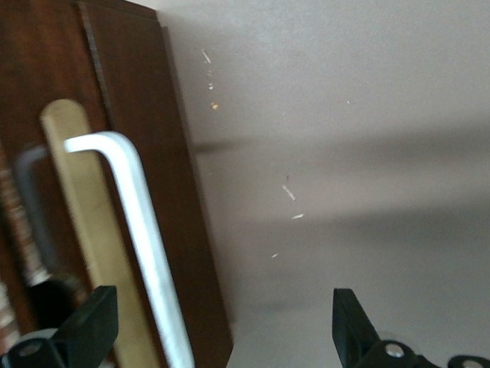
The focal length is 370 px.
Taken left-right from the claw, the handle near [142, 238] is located 4.6 cm left.
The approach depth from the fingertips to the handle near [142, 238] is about 3.0 cm.
